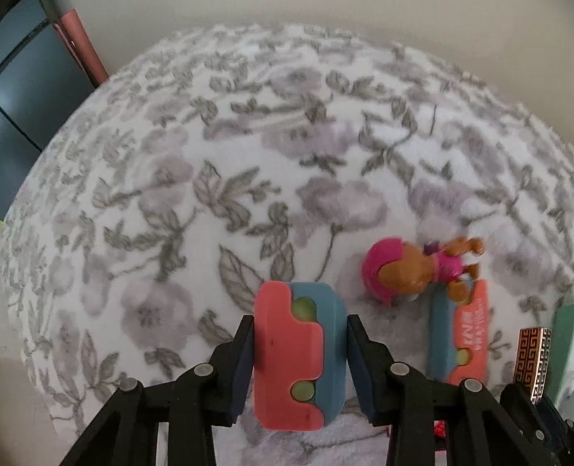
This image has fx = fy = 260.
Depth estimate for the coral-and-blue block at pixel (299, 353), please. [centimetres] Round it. 10 cm
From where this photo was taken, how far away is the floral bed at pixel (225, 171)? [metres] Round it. 0.21 m
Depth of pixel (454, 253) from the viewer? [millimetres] 123 mm
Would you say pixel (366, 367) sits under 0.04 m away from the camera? No
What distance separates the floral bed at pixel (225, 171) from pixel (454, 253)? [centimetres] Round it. 18 cm
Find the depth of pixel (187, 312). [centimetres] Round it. 17 cm
